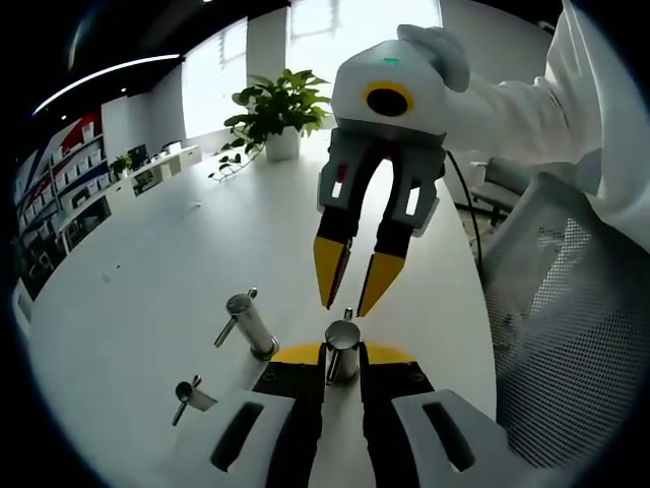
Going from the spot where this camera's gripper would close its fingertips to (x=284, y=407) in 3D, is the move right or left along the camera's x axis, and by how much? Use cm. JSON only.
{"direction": "left", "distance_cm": 2.0}

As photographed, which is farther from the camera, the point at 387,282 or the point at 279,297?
the point at 279,297

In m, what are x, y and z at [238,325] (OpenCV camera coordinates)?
(-0.071, 0.054, 0.133)

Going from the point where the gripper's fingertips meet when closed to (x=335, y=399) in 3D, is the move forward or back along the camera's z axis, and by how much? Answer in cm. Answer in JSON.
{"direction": "forward", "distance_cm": 2.0}

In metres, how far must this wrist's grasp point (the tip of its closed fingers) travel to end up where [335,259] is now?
0.058

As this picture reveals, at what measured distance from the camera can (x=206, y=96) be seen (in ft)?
7.800

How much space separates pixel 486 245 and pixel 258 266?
0.316 meters

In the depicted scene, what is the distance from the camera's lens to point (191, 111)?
2.598 m

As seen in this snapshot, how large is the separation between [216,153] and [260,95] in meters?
3.106

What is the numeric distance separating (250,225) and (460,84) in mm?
351

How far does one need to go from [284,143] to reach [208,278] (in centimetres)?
61.1

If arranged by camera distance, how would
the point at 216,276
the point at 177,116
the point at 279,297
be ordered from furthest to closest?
the point at 177,116 > the point at 216,276 > the point at 279,297

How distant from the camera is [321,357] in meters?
0.095

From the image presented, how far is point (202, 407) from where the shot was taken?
0.276 ft

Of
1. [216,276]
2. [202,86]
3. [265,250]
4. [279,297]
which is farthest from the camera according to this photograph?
[202,86]

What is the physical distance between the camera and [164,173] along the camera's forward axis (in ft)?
7.896

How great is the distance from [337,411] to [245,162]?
2.848 ft

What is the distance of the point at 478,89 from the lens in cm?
12.9

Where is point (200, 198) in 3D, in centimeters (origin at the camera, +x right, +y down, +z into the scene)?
(-36.7, -13.3, 47.8)

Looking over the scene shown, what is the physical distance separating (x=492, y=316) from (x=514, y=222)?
0.123 m

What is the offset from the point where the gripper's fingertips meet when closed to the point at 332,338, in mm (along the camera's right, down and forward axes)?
(-7, -7, 1)

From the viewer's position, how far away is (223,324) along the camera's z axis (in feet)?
0.615

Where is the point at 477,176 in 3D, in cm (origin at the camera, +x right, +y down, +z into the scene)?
(147.9, -76.8, 185.6)

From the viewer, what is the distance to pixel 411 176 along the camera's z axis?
0.134 m

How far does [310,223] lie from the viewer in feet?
1.140

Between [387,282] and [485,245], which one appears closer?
[387,282]
